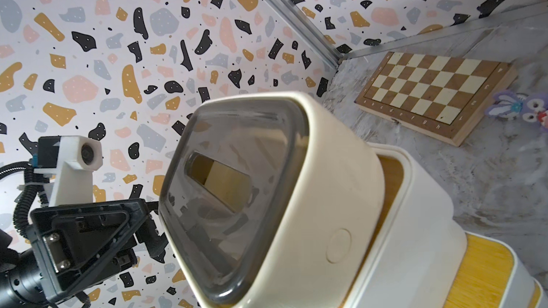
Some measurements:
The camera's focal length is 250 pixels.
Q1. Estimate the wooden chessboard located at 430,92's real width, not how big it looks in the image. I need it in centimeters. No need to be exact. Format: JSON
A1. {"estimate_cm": 13}

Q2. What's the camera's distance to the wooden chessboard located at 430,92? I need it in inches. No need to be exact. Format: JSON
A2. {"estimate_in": 17}

